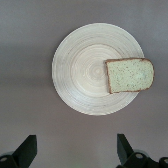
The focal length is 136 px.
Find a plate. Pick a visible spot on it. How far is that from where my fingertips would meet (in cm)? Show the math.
Where the fingertips would meet: pixel (77, 136), depth ≈ 16.4 cm
Plate: pixel (85, 70), depth ≈ 46.2 cm
Forward = object depth − fingertip depth = 46.2 − 16.4 = 29.8 cm
Right of the fingertips ≈ 0.7 cm
Down from the fingertips ≈ -11.4 cm
Straight-line distance = √(forward² + right² + down²) = √(29.8² + 0.7² + (-11.4)²) = 31.9 cm
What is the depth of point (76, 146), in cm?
58.1
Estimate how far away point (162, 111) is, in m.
0.533
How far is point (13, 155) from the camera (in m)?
0.116
